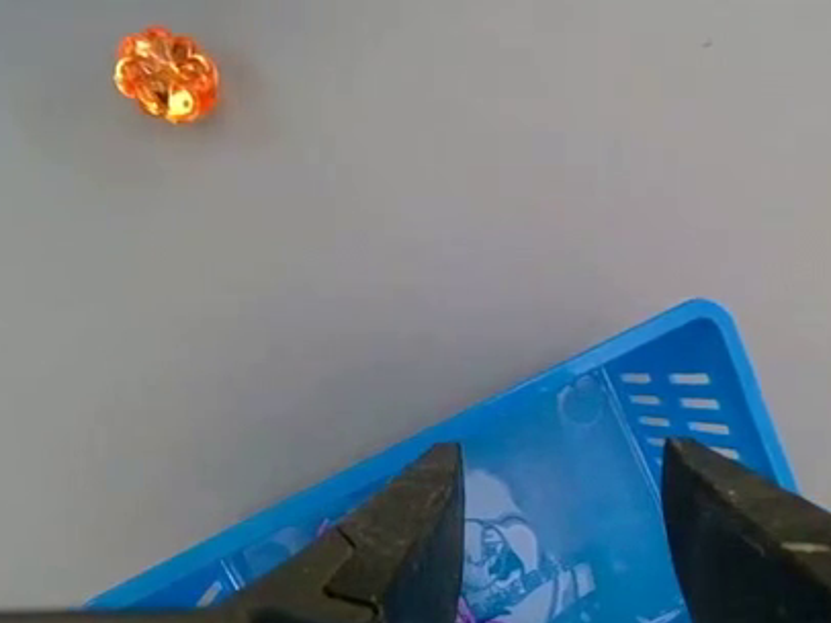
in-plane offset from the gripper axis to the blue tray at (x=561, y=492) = Right 0.4 inches; down 2.0 inches.
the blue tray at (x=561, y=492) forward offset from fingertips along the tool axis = 3.1 inches.
